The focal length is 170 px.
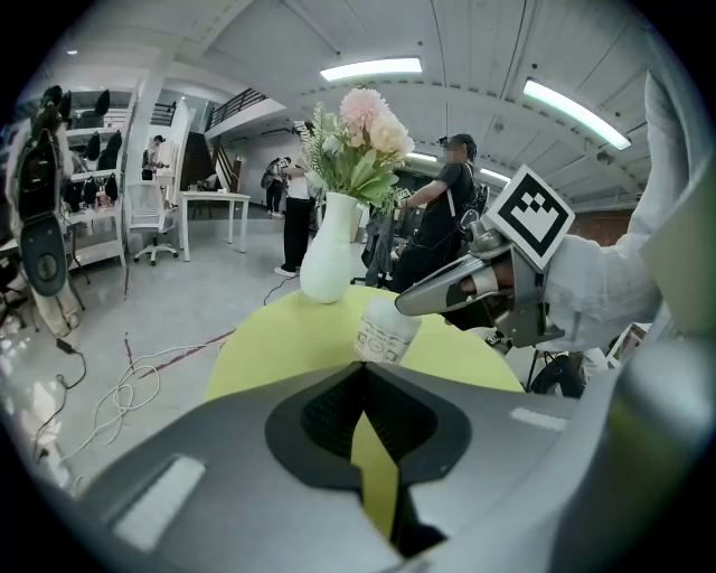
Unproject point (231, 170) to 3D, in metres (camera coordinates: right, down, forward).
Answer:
(-3.573, -3.118, 3.487)

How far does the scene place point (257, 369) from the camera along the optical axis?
16.4 centimetres

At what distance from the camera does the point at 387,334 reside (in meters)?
0.19

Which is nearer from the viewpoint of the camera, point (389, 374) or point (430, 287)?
point (389, 374)

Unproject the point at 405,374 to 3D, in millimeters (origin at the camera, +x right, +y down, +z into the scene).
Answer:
(25, 51, 85)

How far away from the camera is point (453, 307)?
0.491 ft

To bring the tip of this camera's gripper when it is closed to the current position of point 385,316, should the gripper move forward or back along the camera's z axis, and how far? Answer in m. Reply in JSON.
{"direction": "forward", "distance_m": 0.090}

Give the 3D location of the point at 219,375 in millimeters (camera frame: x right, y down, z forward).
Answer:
(-152, 100, 138)

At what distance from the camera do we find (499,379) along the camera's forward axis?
0.758ft

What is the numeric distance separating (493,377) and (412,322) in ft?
0.73

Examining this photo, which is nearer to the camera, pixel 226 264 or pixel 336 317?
pixel 336 317

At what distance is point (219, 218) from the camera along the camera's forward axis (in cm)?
233.8

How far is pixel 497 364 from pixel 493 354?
0.106 feet

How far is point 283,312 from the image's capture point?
10.52 inches

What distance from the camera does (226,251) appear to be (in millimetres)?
1914

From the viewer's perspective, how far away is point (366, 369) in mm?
99

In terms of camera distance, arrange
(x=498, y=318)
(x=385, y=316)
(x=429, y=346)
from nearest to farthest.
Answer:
(x=498, y=318) → (x=385, y=316) → (x=429, y=346)

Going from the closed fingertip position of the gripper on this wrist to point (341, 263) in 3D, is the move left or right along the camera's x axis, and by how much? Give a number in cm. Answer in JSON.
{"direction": "left", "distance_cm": 4.1}

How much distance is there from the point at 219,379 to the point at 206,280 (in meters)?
1.72

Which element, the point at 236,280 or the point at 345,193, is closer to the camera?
the point at 345,193

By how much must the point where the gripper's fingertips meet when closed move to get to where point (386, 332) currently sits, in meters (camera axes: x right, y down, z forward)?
(0.023, 0.005, 0.083)

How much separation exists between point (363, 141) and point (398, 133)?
0.05m

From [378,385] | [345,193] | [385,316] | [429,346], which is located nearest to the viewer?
[378,385]

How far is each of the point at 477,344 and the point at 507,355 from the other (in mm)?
1753

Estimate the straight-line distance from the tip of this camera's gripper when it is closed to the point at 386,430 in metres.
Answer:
0.04

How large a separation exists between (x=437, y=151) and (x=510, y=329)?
14.835 ft

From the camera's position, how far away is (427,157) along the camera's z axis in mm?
3032
